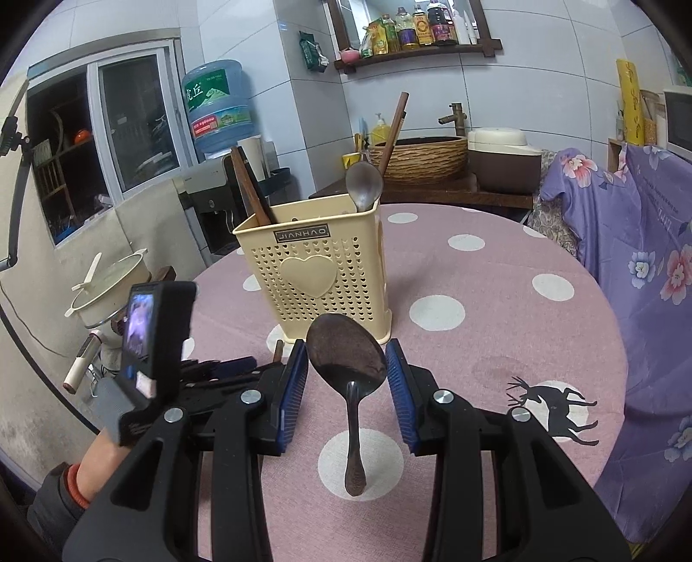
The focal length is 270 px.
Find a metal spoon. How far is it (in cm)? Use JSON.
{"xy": [363, 178], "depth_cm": 22.2}
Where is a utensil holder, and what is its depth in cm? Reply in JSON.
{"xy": [318, 262], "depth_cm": 24.4}
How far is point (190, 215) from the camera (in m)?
1.02
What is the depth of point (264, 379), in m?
0.09
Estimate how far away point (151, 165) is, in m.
0.86
